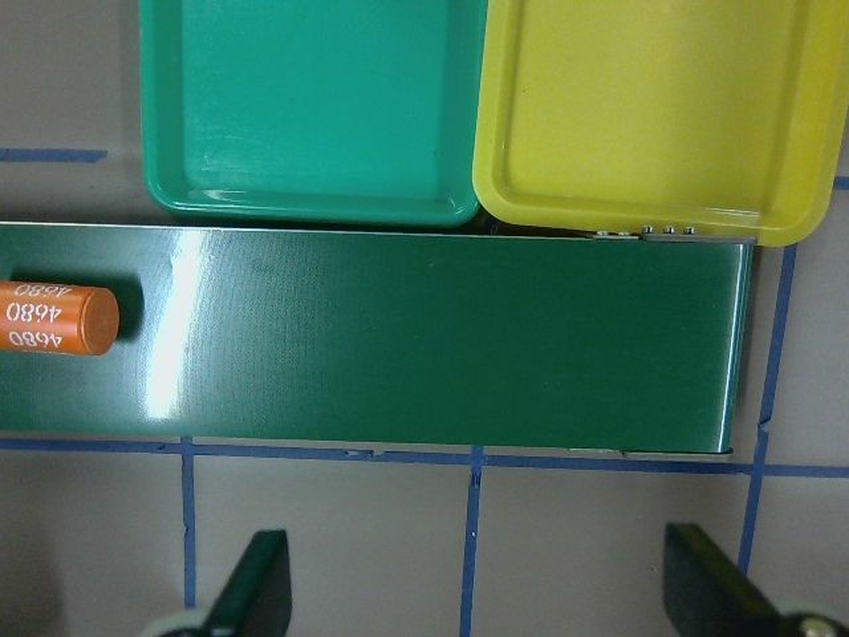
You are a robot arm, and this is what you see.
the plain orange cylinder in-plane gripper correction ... left by 0.260 m and up by 0.031 m
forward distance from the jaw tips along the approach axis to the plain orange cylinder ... 0.244 m
